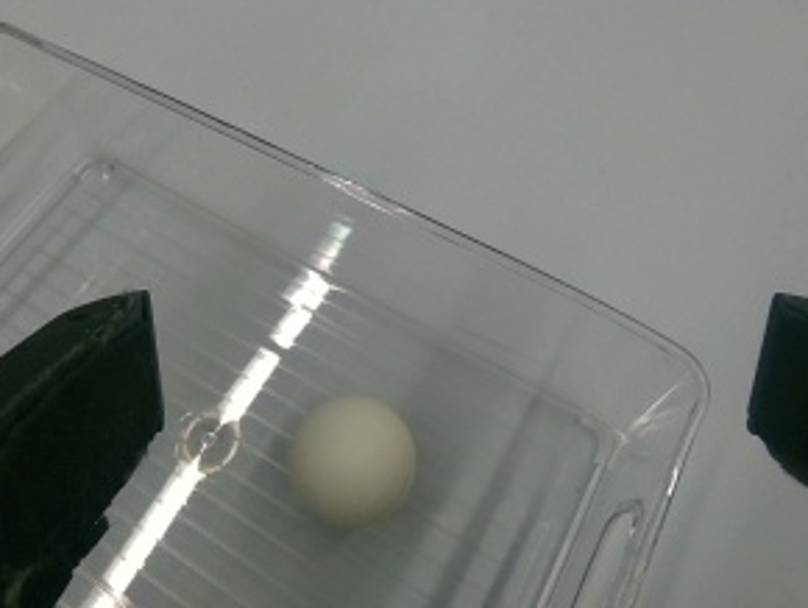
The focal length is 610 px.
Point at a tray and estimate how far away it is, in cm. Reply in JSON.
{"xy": [68, 193], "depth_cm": 27.4}
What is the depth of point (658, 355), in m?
0.24
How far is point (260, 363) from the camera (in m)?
0.24
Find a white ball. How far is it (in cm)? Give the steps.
Pixel: (355, 456)
Endpoints: (352, 397), (352, 525)
Size in the image = 525 − 397 = 128 px
Physical size ≈ 4.1 cm
Depth = focal length × physical size / size in the image = 610 × 4.1 / 128 = 19.5 cm
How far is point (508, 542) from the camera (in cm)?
21.2
